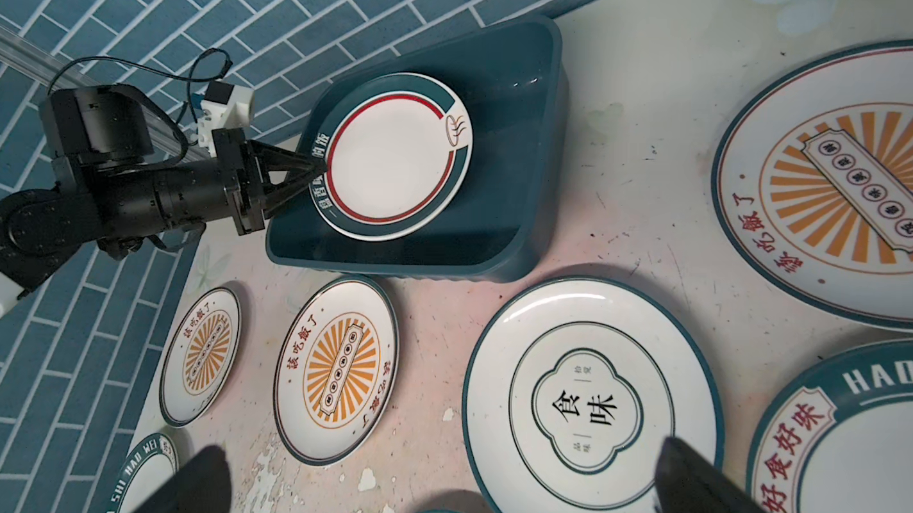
1. Seen in this image, does the gripper lie left or right of the dark teal rectangular plastic bin at (486, 239)?
left
2. Based on the image, should the gripper go left or right to retreat from the green-rimmed plate at (392, 141)?
right
3. Say whether the dark teal rectangular plastic bin at (486, 239) appears up or down from the green-rimmed plate at (392, 141) in the image.
down
